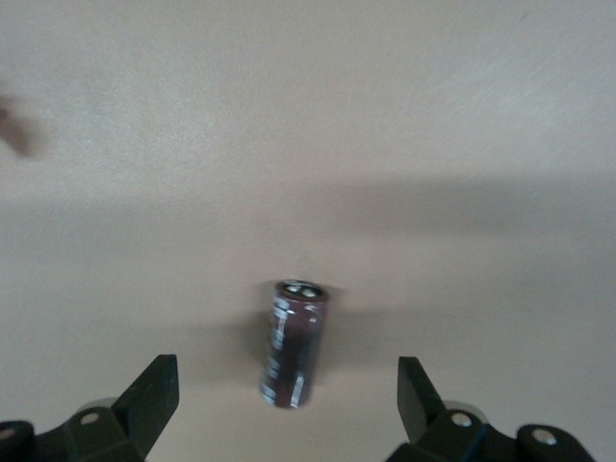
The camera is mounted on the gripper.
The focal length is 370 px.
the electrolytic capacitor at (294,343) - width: 1 inch
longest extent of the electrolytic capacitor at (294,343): 3 inches
